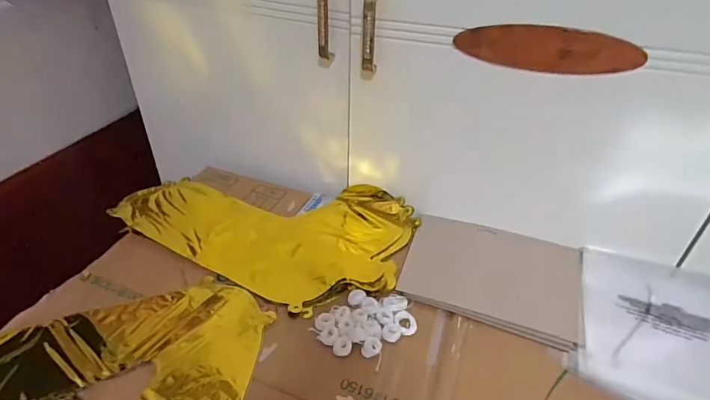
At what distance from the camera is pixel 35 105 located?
0.908 meters

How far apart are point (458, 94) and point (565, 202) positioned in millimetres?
237

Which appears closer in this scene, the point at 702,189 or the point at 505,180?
the point at 702,189

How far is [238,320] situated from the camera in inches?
20.56

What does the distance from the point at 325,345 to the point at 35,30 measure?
888mm

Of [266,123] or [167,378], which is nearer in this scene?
[167,378]

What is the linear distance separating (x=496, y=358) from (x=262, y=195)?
1.395 ft

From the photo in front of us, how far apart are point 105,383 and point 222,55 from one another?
521 mm

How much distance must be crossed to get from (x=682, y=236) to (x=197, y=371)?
61.4cm

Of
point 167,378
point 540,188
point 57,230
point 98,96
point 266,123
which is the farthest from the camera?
point 98,96

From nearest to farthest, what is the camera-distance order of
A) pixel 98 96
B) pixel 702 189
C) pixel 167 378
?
pixel 167 378 < pixel 702 189 < pixel 98 96

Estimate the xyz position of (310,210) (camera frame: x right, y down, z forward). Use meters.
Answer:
(-0.072, 0.017, 0.703)

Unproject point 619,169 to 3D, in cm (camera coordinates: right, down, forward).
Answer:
(35.8, -4.1, 62.1)

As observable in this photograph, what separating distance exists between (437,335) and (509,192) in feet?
0.943

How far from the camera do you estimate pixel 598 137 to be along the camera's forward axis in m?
0.631

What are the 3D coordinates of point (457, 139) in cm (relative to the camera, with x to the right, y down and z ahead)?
(16.6, -9.8, 73.4)

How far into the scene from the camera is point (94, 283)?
570mm

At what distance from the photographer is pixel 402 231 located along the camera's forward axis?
660 mm

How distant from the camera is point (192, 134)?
80.3cm

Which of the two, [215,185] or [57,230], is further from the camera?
[57,230]

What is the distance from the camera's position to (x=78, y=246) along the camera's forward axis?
0.934 meters

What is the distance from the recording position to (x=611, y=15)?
62.9 centimetres

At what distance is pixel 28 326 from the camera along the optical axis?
1.662ft
